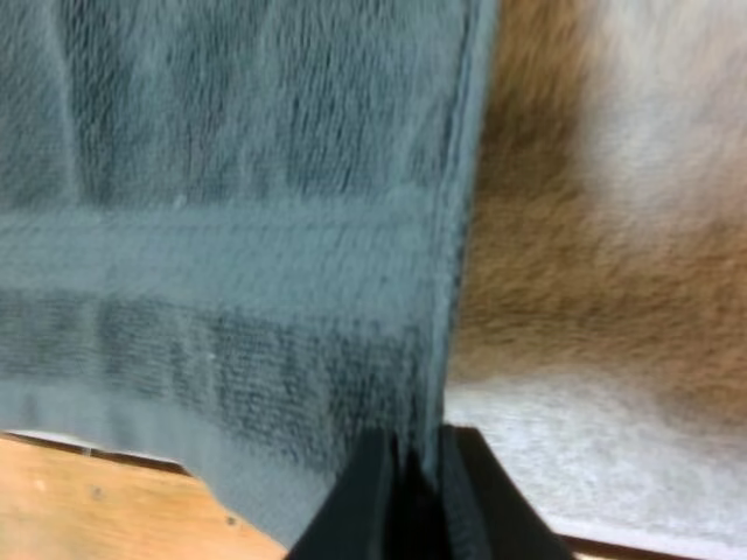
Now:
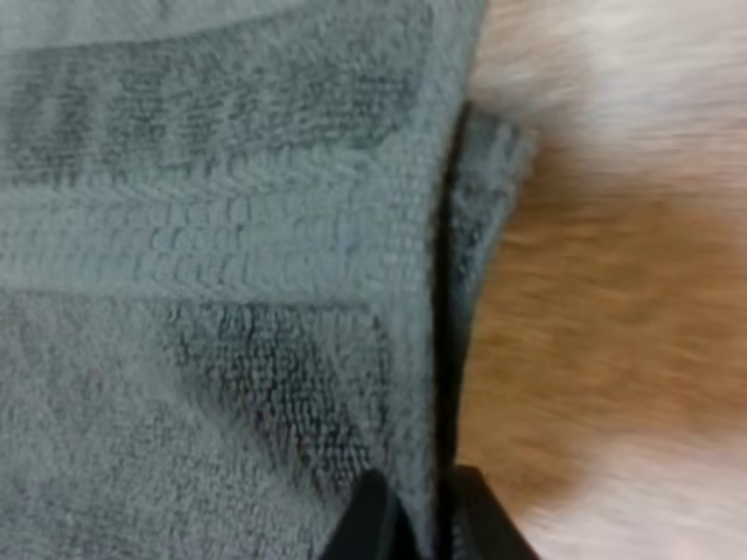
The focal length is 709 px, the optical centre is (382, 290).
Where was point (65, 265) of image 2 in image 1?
out of view
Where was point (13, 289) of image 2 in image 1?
out of view
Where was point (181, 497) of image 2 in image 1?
out of view
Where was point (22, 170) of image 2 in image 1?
out of view
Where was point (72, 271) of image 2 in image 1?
out of view
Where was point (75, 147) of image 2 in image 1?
out of view
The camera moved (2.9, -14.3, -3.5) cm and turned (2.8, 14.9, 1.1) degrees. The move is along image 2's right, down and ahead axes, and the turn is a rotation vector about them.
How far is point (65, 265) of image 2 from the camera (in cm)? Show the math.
In image 1: out of view, so can't triangulate
Estimated depth ~ 18.6 cm
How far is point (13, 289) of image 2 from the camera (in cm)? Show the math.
In image 1: out of view, so can't triangulate
Estimated depth ~ 19.6 cm
